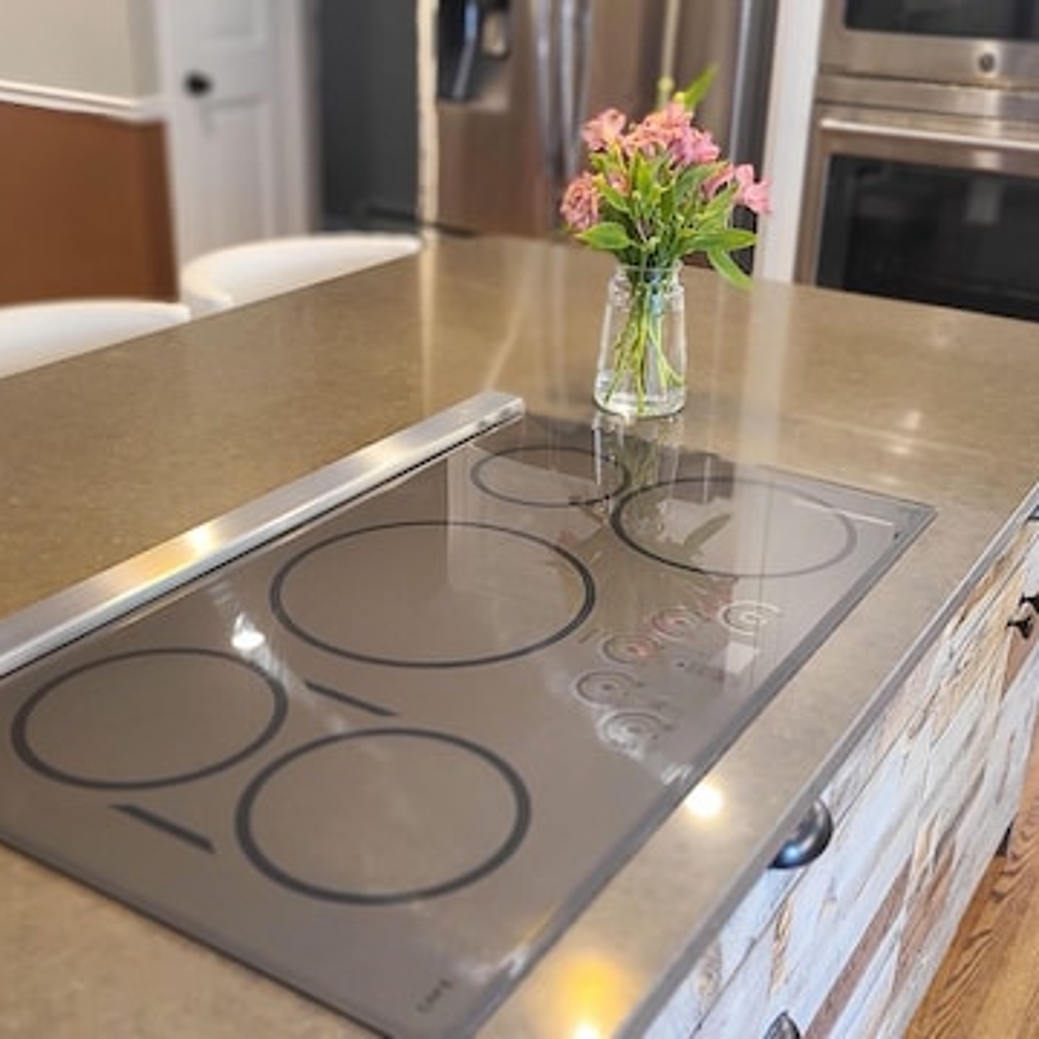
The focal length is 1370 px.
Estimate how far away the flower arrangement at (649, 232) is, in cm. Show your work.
Edges: (616, 109), (669, 417)
Actual size ≈ 31.8 cm
Size in the image = sqrt((669 - 616)^2 + (417 - 109)^2) = 313 px
Depth = focal length * actual size / size in the image = 1370 * 31.8 / 313 = 139.2 cm
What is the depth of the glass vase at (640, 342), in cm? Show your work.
Edges: (640, 268), (640, 419)
Actual size ≈ 16.4 cm
Size in the image = 419 - 268 = 151 px
Depth = focal length * actual size / size in the image = 1370 * 16.4 / 151 = 148.8 cm
